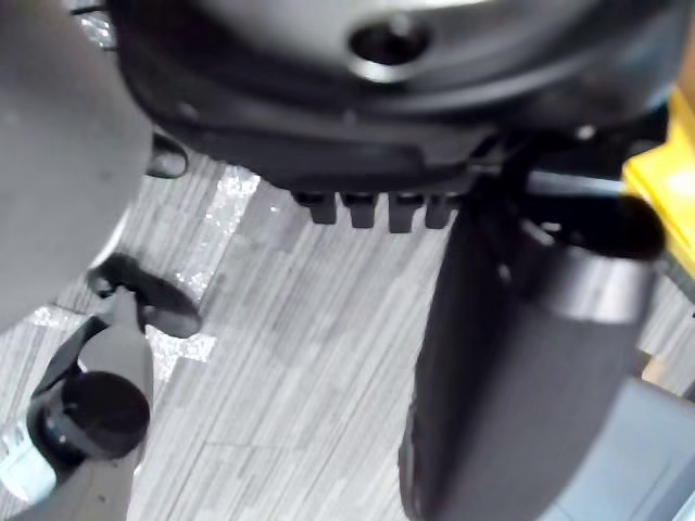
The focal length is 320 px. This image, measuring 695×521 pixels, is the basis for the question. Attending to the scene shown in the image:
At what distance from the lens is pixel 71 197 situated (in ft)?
0.53

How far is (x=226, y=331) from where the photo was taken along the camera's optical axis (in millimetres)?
684

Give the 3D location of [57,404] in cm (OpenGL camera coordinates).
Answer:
(-27.2, -11.3, -28.6)

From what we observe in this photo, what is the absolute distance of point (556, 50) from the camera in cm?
4.3

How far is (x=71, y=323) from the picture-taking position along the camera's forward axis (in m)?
0.56

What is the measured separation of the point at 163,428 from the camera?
70.5cm

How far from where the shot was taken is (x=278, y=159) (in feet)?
0.21

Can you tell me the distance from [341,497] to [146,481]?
59.8 cm

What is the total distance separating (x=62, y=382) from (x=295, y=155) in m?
0.38

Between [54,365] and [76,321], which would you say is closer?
[54,365]

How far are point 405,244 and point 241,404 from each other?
0.54 metres

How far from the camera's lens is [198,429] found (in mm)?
743

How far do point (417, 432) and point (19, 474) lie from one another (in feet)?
1.25

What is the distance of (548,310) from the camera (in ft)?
0.14

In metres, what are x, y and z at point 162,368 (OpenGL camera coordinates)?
(-0.404, -0.184, -0.657)

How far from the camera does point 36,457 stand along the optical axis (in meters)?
0.27

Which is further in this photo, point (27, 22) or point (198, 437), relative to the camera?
point (198, 437)

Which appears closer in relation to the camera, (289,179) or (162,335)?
(289,179)

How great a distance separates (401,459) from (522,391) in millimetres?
53

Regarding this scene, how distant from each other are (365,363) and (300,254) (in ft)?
1.22

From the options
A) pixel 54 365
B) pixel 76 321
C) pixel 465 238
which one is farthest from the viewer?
pixel 76 321

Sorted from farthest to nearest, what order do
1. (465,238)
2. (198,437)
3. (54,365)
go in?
(198,437) → (54,365) → (465,238)

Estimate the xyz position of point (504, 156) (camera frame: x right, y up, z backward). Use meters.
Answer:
(0.022, 0.019, -0.051)
